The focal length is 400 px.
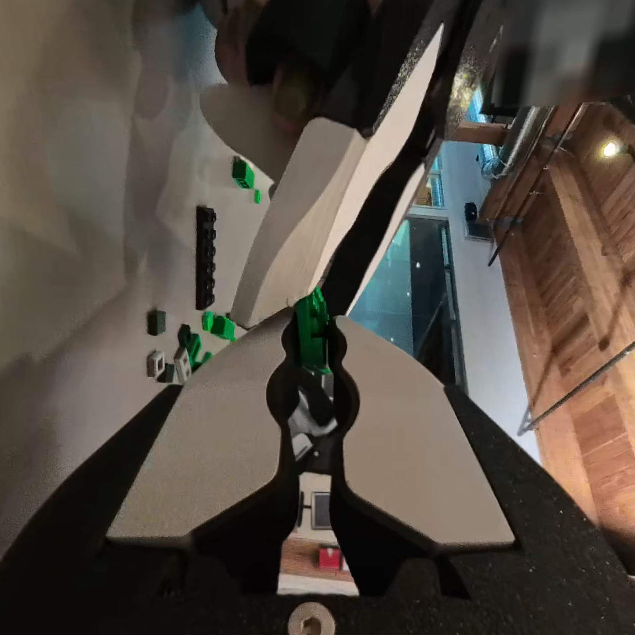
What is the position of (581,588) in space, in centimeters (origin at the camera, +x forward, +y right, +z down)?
(5.4, 3.7, 3.9)

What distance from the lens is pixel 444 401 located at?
89 millimetres

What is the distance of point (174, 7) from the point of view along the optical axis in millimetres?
150

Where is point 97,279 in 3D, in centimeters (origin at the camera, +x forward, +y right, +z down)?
(11.2, -6.1, -0.9)

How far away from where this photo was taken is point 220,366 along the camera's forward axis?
100 millimetres

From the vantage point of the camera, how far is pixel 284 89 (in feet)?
0.360

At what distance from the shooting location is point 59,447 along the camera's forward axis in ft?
0.327

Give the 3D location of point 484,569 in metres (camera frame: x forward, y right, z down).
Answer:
(0.057, 0.025, 0.038)

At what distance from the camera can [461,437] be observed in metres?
0.080

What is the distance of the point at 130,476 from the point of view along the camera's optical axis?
7.0 cm

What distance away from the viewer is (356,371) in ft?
0.322

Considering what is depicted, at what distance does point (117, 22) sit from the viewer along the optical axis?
115 millimetres
